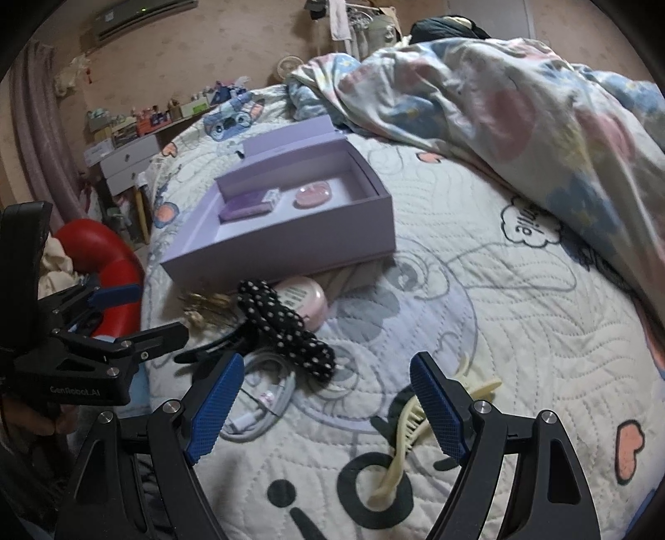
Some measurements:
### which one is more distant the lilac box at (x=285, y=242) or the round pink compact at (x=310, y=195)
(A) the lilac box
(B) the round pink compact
B

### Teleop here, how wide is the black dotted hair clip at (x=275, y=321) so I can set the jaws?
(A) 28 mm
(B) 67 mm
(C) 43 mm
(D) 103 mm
A

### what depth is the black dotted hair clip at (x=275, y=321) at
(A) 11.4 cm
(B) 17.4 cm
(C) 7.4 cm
B

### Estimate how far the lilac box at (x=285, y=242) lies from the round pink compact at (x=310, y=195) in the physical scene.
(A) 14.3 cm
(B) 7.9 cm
A

